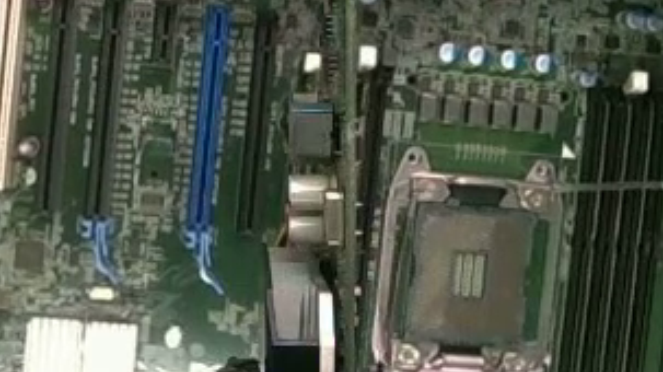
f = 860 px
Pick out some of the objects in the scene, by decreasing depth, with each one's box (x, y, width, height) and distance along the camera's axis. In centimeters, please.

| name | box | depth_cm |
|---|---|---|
| black ram slot | [357, 68, 37, 212] | 35.9 |
| black ram slot | [236, 13, 42, 221] | 35.4 |
| blue pcie slot | [184, 7, 48, 286] | 35.1 |
| black ram slot | [149, 2, 30, 64] | 35.0 |

